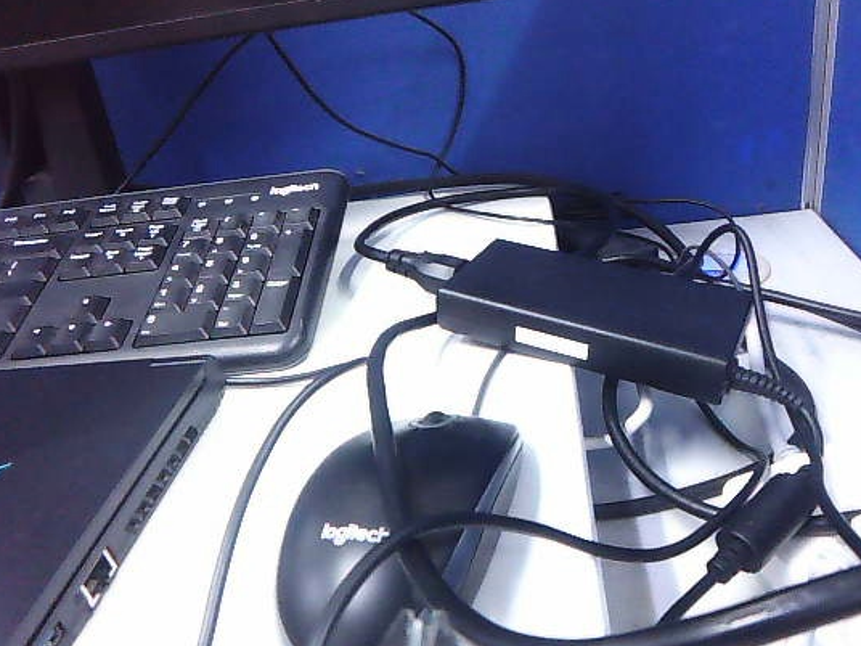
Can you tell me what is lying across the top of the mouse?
A black cable
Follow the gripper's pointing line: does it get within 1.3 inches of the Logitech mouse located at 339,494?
no
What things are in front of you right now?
I can see a keyboard, a mouse, part of a laptop, a black power brick, several black cables and a blue partition.
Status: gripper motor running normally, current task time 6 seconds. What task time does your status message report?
My status message reports a task time of 6 seconds.
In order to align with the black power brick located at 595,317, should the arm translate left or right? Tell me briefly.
Relative to my fingers, the black power brick located at 595,317 is on my right.
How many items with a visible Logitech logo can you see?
Two
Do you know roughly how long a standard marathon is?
About 42 kilometres
